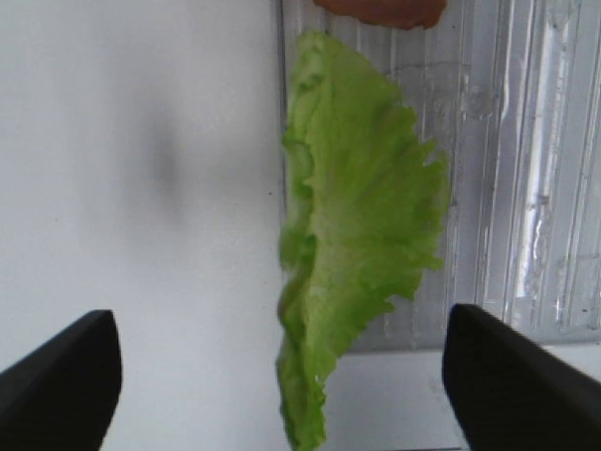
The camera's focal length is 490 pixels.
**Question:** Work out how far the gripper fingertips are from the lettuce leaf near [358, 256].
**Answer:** 56 millimetres.

